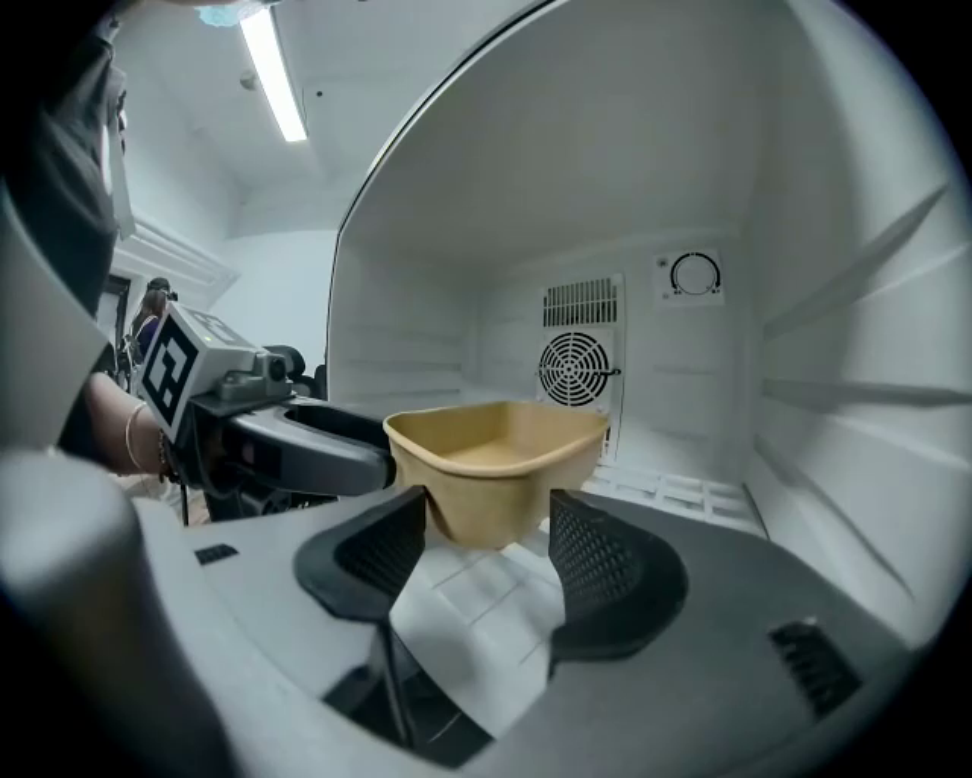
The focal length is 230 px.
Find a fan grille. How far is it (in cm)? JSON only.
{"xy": [577, 368], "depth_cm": 23.6}
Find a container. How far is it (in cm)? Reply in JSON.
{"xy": [494, 449], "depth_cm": 17.3}
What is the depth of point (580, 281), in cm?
23.7
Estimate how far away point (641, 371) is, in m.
0.198
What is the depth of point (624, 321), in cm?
20.7
